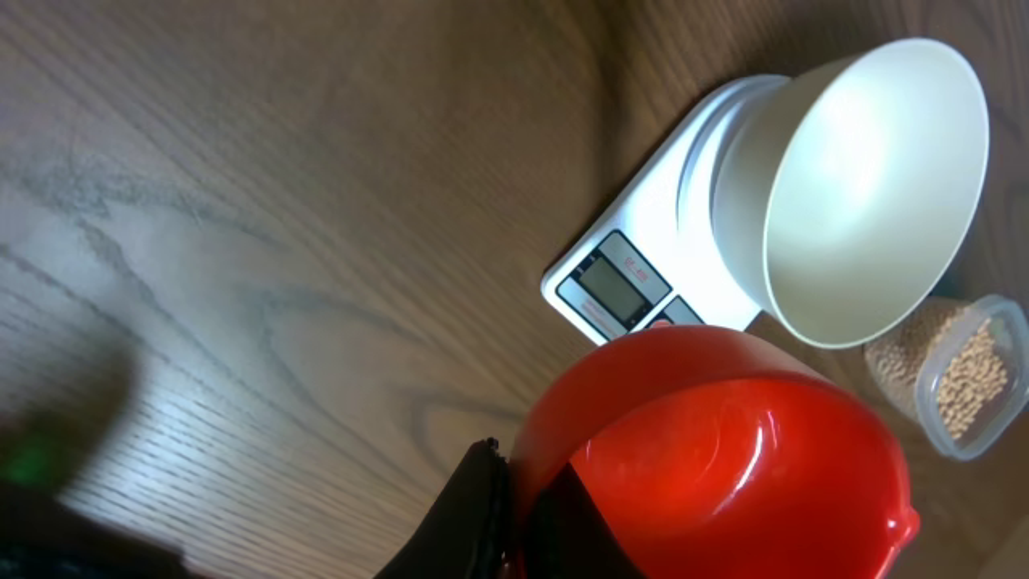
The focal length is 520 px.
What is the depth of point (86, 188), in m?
0.23
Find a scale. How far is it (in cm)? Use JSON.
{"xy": [640, 279], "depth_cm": 34.1}
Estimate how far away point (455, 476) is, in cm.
8.0
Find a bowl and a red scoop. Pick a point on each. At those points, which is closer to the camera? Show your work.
Bowl: pixel (852, 174), depth ≈ 34.8 cm
Red scoop: pixel (742, 467), depth ≈ 11.4 cm
Depths: 11.4 < 34.8
Closer to the camera: red scoop
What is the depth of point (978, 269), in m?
0.52
